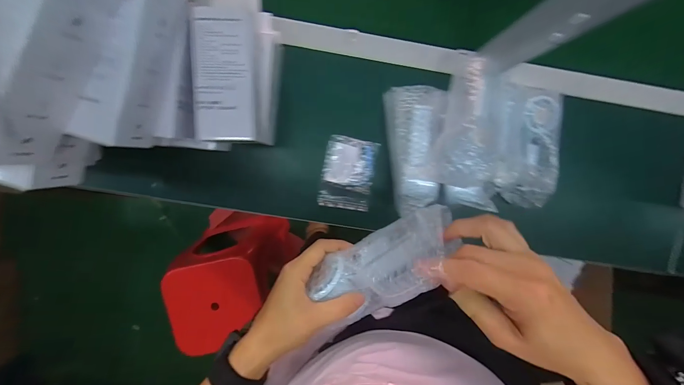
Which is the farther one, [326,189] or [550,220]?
[550,220]

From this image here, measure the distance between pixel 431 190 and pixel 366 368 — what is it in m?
0.287

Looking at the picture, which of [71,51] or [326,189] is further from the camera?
[326,189]

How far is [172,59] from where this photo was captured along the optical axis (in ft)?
1.171

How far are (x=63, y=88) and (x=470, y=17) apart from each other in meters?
0.584

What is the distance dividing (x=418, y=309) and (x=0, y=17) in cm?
50.9

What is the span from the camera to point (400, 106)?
0.464 meters

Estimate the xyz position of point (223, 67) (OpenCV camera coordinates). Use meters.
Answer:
(-0.146, -0.155, 0.368)

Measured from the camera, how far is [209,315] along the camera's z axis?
2.823 feet

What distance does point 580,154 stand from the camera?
0.767m

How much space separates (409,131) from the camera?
0.476 m

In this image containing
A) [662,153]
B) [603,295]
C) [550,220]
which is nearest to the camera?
[662,153]

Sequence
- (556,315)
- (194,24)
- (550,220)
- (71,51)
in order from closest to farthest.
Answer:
(556,315)
(71,51)
(194,24)
(550,220)

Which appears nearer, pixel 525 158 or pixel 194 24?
pixel 194 24

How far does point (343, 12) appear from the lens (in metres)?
0.610

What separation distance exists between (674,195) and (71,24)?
35.98 inches

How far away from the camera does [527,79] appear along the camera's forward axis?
0.898 m

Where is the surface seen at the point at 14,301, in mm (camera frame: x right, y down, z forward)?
(-1529, 508, 1389)

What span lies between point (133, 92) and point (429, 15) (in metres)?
0.516

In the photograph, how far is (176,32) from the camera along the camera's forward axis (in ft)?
1.136

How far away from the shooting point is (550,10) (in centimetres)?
33.9

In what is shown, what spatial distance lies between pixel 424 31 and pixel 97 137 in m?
0.559

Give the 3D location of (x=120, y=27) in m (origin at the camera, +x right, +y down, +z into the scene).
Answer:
(-0.219, -0.163, 0.294)
